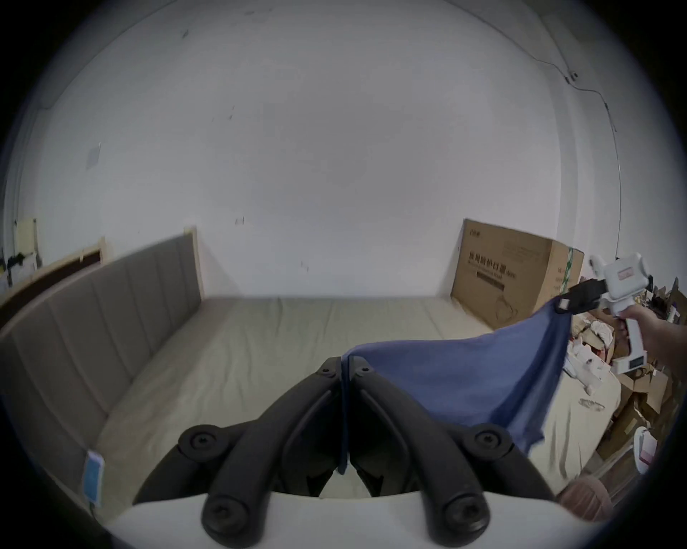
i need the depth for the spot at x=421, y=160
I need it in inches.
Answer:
36.6 in
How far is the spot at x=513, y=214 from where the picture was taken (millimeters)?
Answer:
1124 mm
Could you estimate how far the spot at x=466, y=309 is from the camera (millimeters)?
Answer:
1016 mm
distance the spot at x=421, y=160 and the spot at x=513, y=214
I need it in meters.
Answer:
0.884 m
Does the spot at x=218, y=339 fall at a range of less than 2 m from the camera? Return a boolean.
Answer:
True
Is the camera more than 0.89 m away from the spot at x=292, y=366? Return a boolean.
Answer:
False
